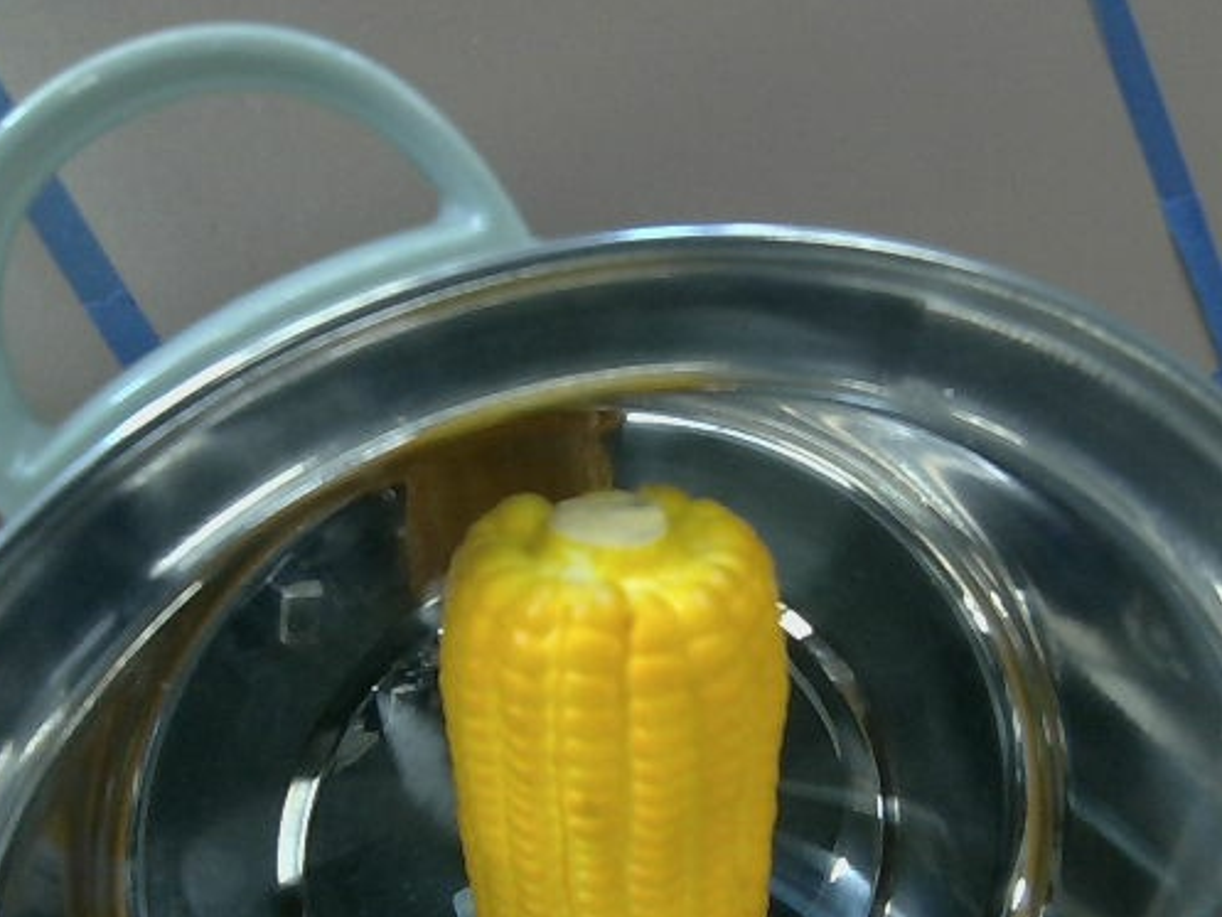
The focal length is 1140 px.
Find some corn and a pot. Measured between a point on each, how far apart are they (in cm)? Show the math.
Corn: at (613, 652), depth: about 15.8 cm
Pot: at (138, 787), depth: about 21.0 cm
Gap across the image: about 9.2 cm
Depth gap = 21.0 - 15.8 = 5.2 cm
Total distance = sqrt(gap across the image^2 + depth gap^2) = sqrt(9.2^2 + 5.2^2) = 10.6 cm
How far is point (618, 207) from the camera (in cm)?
25.7
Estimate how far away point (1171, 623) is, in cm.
17.9
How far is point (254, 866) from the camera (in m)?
0.235
